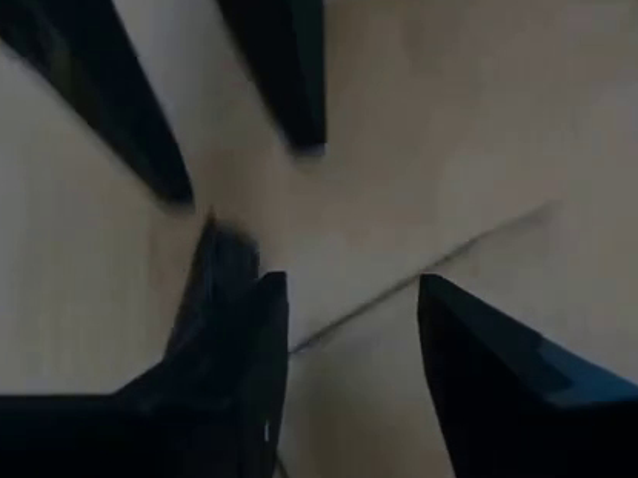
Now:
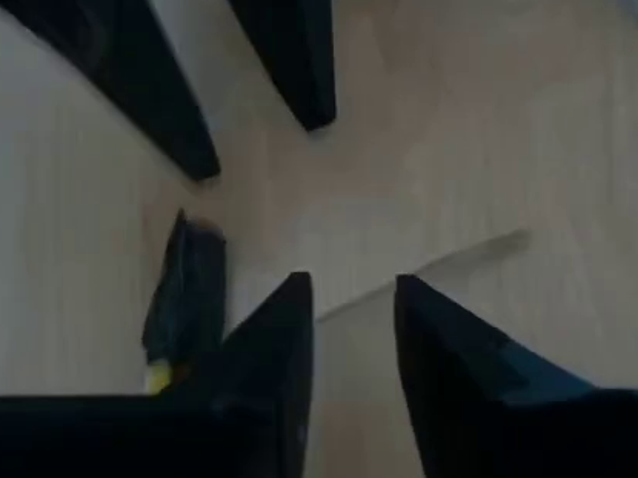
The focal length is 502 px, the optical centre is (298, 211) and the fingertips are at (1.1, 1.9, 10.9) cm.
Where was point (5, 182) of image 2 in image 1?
[7, 200]
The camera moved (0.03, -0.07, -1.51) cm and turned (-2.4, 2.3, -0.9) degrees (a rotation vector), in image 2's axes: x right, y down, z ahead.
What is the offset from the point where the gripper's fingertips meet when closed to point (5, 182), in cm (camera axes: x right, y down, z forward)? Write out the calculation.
Same point in image 1: (7, 200)
Lens distortion: small
With the camera's turn undone = (7, 200) rotated by (2.4, -2.3, 0.9) degrees = (-21, 174)
Parallax in x = -21 − 5 = -26 px
Pixels from centre = -21 − 298 = -319 px
Depth = (focal length × move right − pixels from centre × move ahead) ÷ parallax = (502 × 0.03 − (-319) × (-1.51)) ÷ (-26) = (15.06 − 481.69) ÷ (-26) = -466.63 ÷ (-26) = 17.9 cm
Right of the camera = (x − centre x) × depth ÷ focal length = (5 − 298) × 17.9 ÷ 502 = -10.4 cm
Down from the camera = (y − centre y) × depth ÷ focal length = (182 − 211) × 17.9 ÷ 502 = -1.0 cm
Offset = (right, down, depth) − fingertips = (-10.4, -1.0, 17.9) − (1.1, 1.9, 10.9) = (-11.5, -2.9, 7.0) cm
Between the fingers? no
